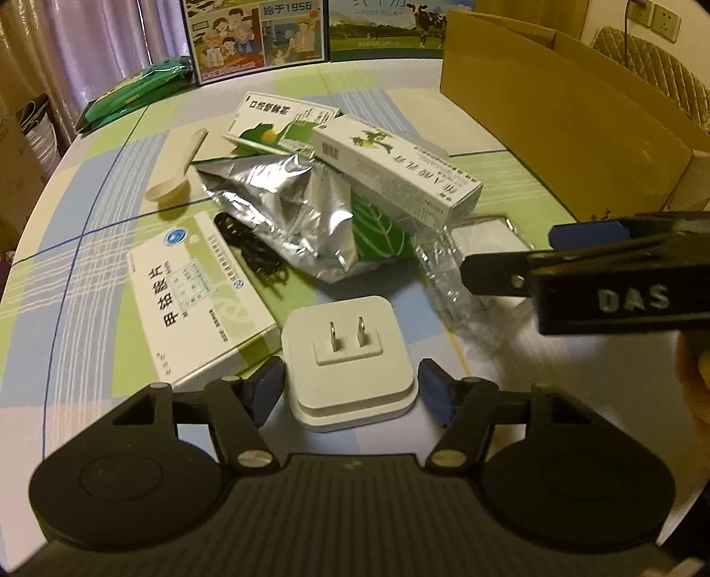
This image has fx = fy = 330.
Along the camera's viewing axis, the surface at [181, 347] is 16 centimeters out.
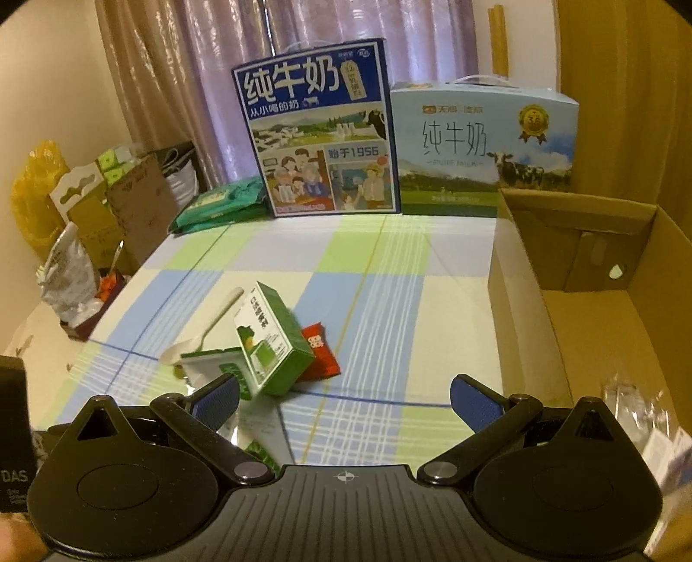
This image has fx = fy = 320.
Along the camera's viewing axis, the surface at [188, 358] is 30 centimeters out.
